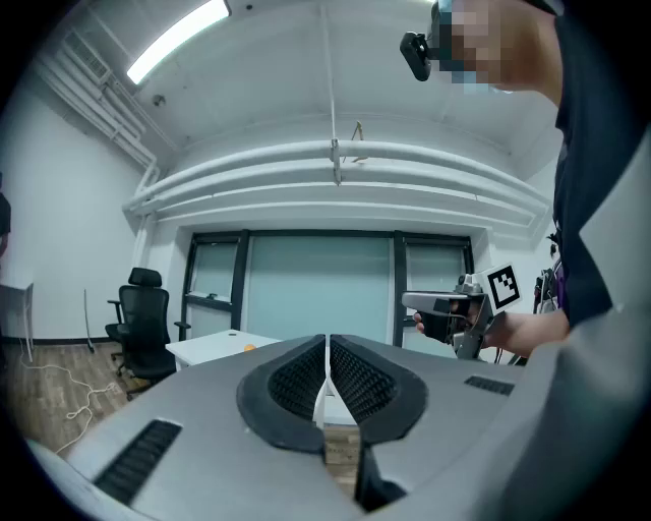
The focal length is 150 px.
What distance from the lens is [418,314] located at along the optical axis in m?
0.24

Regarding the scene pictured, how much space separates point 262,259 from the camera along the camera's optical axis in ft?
5.56

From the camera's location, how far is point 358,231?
1584 millimetres

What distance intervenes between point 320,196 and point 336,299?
1.02 m

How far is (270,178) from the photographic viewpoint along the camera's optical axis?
112.8cm

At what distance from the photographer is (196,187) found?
3.824 ft

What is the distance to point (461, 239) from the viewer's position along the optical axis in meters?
1.42

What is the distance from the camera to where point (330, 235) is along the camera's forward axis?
1.62 meters

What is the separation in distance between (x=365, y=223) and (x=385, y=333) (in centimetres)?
111.0

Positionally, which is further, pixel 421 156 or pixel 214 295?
pixel 214 295

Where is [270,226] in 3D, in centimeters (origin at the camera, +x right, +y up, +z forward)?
(-61.7, 36.5, 159.4)

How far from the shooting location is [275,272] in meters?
1.65

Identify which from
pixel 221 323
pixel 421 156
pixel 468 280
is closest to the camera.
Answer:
pixel 468 280

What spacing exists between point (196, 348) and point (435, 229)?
7.147ft

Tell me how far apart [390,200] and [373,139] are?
0.76 metres

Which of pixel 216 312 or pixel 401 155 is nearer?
pixel 401 155

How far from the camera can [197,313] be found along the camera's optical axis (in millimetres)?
1647

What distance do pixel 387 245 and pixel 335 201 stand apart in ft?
2.34

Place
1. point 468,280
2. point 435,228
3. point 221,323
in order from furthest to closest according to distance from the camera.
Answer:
point 221,323 → point 435,228 → point 468,280

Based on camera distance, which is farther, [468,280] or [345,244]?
[345,244]

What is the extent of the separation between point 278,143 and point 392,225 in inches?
61.40

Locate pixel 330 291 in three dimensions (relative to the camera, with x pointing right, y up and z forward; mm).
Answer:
(34, -325, 1547)

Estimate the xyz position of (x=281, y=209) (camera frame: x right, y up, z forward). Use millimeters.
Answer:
(-436, 487, 1399)
